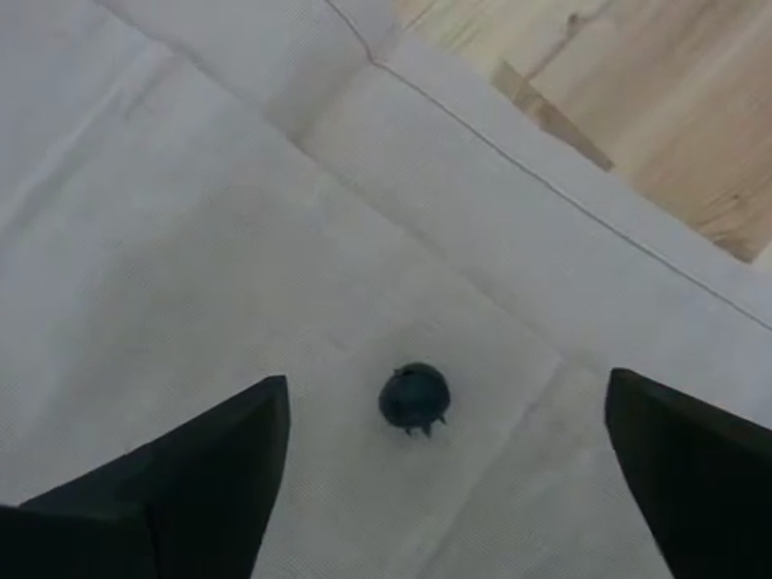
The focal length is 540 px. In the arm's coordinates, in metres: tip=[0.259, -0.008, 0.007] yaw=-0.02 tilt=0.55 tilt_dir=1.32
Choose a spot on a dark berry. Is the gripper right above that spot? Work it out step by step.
Dark berry: pixel (415, 397)
Spot straight below the gripper: (435, 396)
Offset right in the image ≈ -0.005 m
Offset up in the image ≈ 0.000 m
Image right, in the arm's axes = (cos(yaw), sin(yaw)) = (cos(-0.02), sin(-0.02)) = (1.000, -0.020)
Image up, in the arm's axes = (-sin(yaw), cos(yaw)) = (0.020, 1.000)
Move = offset right × image right + offset up × image up = -0.005 × (1.000, -0.020) + 0.000 × (0.020, 1.000) = (-0.005, 0.000) m
New position = tip + move = (0.259, -0.008) + (-0.005, 0.000) = (0.254, -0.008) m
Distance to move = √((-0.005)² + 0.000²) = 0.005 m
Lined up (within 0.02 m)? 0.005 < 0.02, so yes
